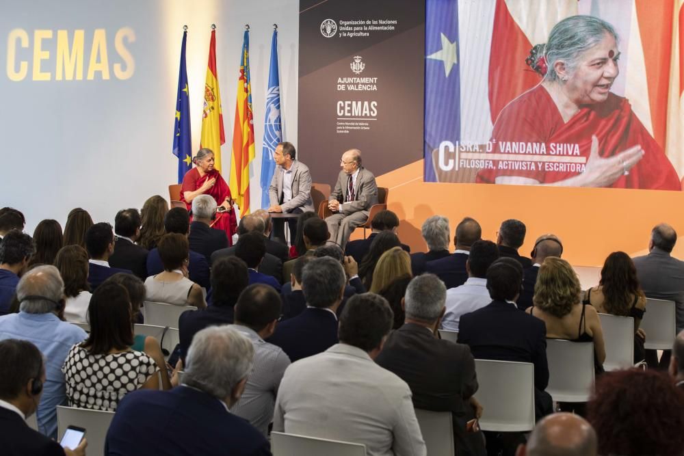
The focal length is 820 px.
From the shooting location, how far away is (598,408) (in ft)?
5.64

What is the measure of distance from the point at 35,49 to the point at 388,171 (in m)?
4.96

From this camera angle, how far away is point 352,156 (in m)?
8.78

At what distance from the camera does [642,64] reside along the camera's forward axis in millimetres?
8398

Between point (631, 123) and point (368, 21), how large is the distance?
10.2ft

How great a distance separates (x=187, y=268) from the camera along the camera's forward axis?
5.08m

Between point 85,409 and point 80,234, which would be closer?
point 85,409

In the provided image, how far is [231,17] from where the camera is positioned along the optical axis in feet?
32.7

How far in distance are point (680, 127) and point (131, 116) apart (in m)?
6.49

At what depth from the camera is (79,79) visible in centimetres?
1049

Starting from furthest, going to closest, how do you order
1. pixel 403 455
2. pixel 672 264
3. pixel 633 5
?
pixel 633 5 > pixel 672 264 > pixel 403 455

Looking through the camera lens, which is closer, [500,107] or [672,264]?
[672,264]

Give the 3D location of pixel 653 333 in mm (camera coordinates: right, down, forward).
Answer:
(1928, 652, 5047)

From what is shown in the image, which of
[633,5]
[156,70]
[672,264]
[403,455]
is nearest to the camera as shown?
[403,455]

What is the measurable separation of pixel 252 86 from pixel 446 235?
499 cm

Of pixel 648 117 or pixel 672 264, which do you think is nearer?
pixel 672 264

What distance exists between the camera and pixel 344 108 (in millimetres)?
9484

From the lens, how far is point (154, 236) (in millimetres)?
6129

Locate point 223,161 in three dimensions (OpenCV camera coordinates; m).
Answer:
(-1.47, -0.82, 10.11)

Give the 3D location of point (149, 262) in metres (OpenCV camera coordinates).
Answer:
(-1.25, 0.22, 5.29)

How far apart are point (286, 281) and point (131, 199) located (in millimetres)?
5539

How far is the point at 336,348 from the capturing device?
272cm

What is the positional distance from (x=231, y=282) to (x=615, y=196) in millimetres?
6133
